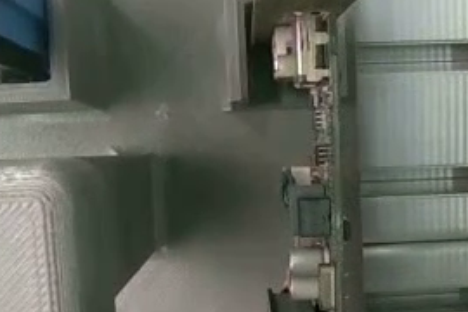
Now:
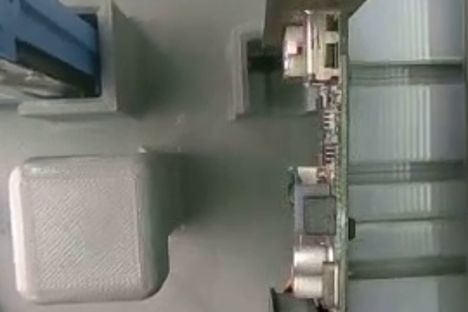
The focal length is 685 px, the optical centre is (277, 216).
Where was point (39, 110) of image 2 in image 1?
out of view
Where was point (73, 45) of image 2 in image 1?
[8, 11]
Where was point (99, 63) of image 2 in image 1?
[48, 37]
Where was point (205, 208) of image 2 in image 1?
[194, 227]
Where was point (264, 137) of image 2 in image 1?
[269, 136]
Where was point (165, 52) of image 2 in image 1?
[142, 27]
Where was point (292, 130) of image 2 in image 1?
[304, 127]
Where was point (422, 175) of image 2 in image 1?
out of view
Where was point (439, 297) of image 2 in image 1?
out of view
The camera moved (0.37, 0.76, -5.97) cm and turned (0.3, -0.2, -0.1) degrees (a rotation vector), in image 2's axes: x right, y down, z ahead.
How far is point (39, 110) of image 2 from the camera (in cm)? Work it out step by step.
In image 1: out of view, so can't triangulate
Estimated depth ≈ 23.2 cm
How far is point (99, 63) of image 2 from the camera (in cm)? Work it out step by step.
In image 1: (48, 37)
Lens distortion: small
With the camera's turn undone = (48, 37) rotated by (-0.3, 0.2, 0.1) degrees = (51, 41)
Shift in x = 51 - 99 = -48 px
Pixels from centre = 51 - 277 = -226 px
Depth = (focal length · move right - pixels from centre · move ahead) / shift = (685 · 0.37 - (-226) · (-5.97)) / (-48) = (253.45 - 1349.22) / (-48) = -1095.77 / (-48) = 22.8 cm
